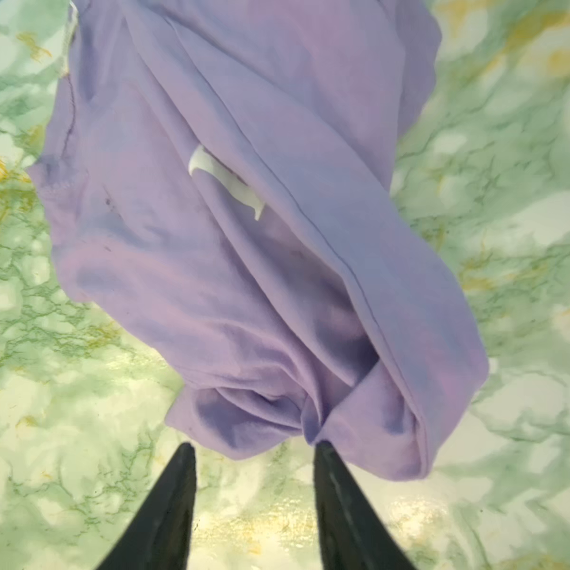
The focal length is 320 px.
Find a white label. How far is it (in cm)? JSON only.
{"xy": [226, 182], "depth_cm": 16.7}
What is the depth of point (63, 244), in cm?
23.6
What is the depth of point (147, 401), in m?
0.229
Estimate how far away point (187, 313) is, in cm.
18.1
